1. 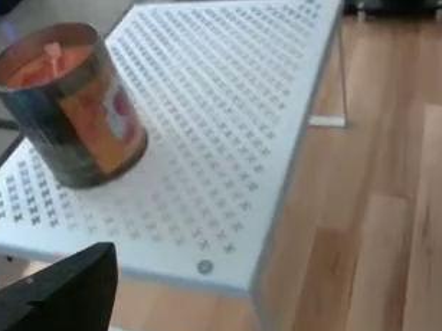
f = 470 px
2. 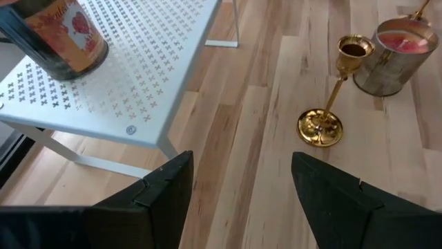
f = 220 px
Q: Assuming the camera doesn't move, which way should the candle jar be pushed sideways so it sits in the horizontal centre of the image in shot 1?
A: right
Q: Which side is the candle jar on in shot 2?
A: right
